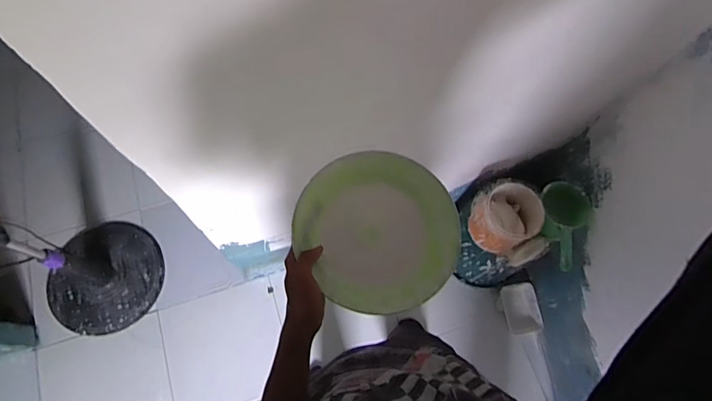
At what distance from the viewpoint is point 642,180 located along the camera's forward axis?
1.038 meters

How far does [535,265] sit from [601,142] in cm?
57.5

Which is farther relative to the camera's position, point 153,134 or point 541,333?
point 541,333

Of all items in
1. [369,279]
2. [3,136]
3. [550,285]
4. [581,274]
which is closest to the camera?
[369,279]

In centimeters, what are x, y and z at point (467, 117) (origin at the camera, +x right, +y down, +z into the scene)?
(26.1, -19.4, 97.1)

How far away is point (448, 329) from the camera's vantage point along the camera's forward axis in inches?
61.18

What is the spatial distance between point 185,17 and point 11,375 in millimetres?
1458

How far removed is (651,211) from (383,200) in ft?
2.795

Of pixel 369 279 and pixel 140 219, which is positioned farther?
pixel 140 219

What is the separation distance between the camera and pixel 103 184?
1.604m

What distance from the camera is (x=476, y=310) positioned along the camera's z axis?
156.4cm

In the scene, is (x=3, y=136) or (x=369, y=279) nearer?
(x=369, y=279)

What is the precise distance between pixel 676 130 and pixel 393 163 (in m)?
0.742

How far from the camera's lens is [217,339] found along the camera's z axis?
1.514 m

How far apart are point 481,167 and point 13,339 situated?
157.1cm

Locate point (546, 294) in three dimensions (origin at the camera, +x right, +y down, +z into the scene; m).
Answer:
(0.691, 0.342, 1.501)

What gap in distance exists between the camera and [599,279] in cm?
124.5

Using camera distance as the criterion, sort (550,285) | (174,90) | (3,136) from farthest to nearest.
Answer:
(3,136) > (550,285) > (174,90)

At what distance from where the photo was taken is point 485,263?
1.337 meters

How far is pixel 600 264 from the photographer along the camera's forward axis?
1.231m

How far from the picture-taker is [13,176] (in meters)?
1.633

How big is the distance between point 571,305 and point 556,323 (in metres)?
0.138

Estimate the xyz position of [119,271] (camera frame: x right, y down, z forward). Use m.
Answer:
(-0.880, 0.265, 1.543)
